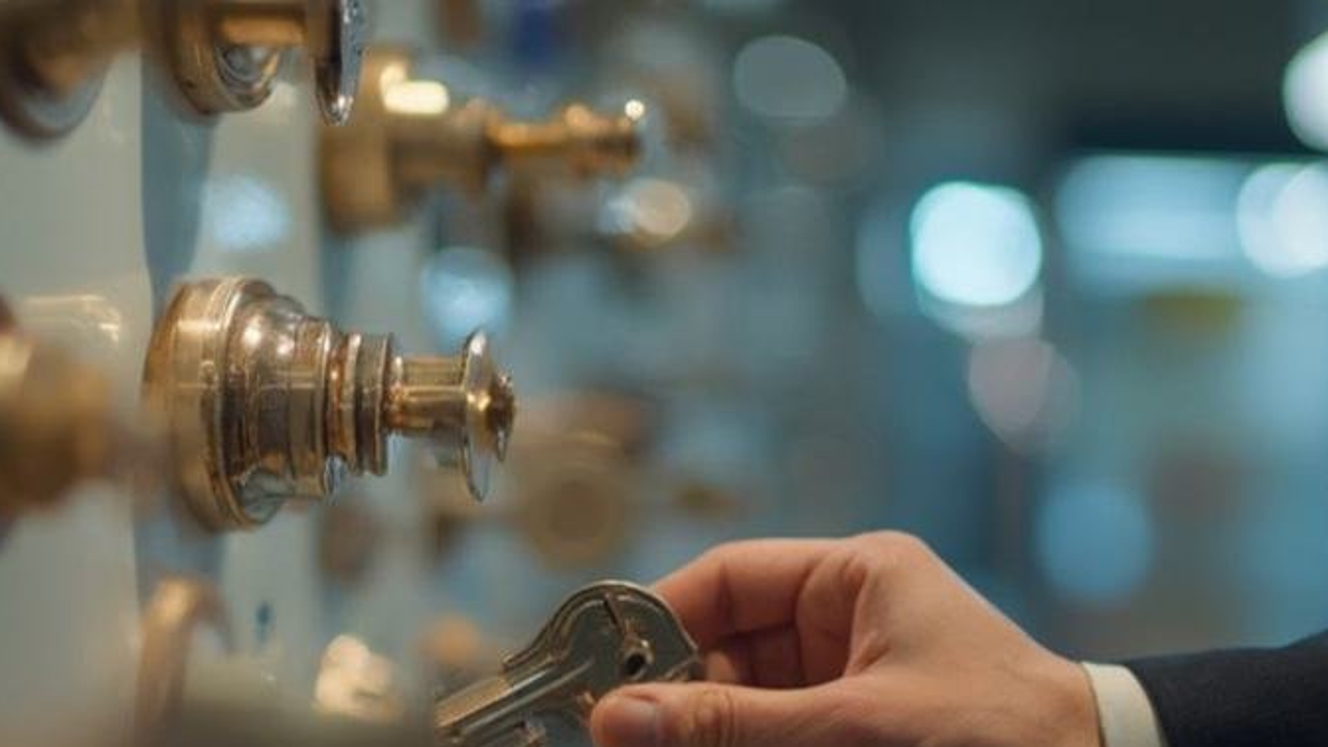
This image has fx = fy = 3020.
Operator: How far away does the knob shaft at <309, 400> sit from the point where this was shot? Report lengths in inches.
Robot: approximately 26.8 in
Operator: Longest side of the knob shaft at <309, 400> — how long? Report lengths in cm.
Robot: approximately 8.4 cm
